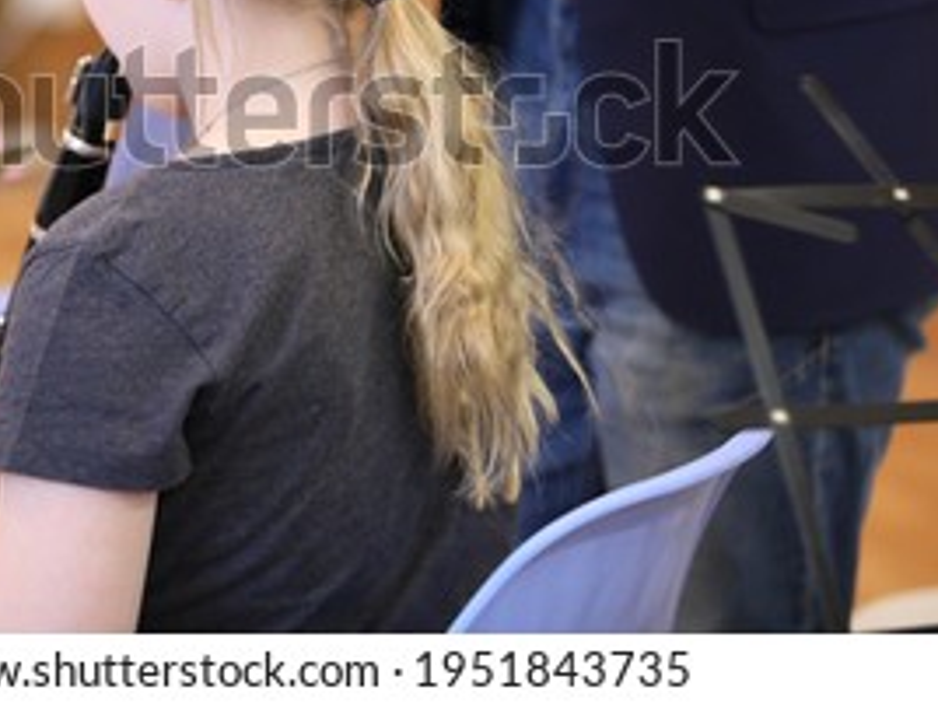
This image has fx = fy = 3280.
- Estimate the blue jeans @ (680, 366)'s real width, not how big it looks in the image. [m]
- roughly 0.33 meters
- Out of the girl with blonde ponytail @ (264, 246) and the blue jeans @ (680, 366), which is closer in?
- the girl with blonde ponytail
